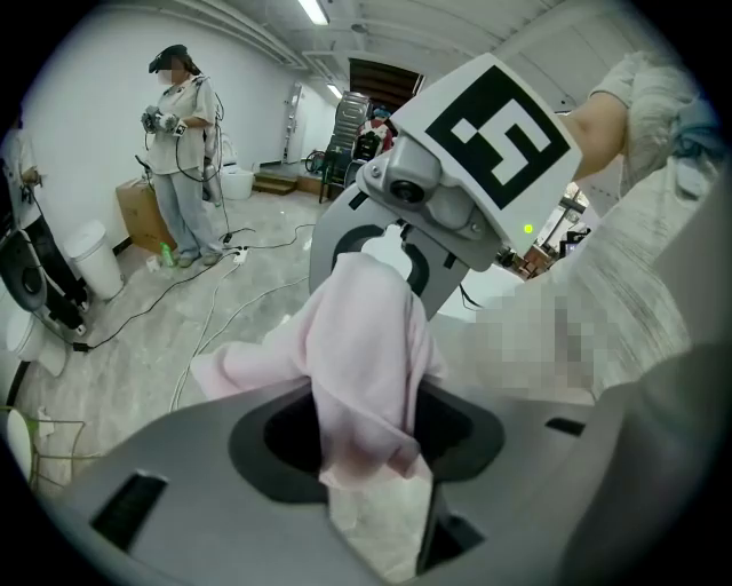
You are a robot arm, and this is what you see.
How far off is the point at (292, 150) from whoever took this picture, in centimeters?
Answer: 354.2 centimeters
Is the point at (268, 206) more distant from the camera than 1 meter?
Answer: yes
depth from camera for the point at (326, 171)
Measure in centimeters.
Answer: 257.2 centimeters
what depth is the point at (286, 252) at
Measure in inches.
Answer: 60.5 inches
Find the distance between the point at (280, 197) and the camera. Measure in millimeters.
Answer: 2510 millimeters
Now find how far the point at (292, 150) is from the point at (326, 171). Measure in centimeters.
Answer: 226.4 centimeters
